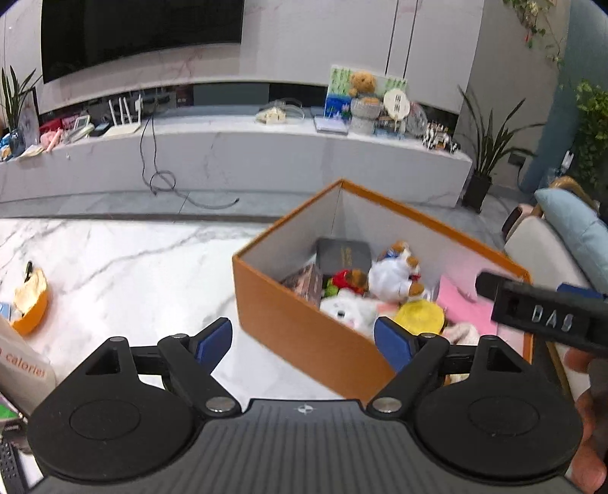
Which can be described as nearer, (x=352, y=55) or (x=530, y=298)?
(x=530, y=298)

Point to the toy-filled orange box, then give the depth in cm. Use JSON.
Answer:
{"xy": [304, 334], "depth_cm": 24.3}

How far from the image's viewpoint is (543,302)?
8.6 cm

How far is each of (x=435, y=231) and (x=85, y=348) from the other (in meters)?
0.48

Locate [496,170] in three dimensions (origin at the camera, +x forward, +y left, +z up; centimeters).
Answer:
(158.2, -133.2, 58.4)

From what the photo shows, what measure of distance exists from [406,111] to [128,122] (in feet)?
4.70

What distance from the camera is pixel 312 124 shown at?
126.5 centimetres

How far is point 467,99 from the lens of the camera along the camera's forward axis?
1.17m

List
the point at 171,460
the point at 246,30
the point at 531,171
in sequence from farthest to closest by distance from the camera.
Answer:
the point at 531,171, the point at 246,30, the point at 171,460

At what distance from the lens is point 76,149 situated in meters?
1.03

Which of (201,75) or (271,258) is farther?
(201,75)

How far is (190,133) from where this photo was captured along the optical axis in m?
1.10

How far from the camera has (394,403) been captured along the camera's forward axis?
0.199 feet

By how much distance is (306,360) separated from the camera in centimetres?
26.7

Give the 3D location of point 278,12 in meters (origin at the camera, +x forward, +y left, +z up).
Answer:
(0.944, 0.123, 1.108)

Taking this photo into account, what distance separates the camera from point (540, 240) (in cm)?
60.6

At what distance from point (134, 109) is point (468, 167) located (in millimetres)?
1776

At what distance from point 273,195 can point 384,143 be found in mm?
575
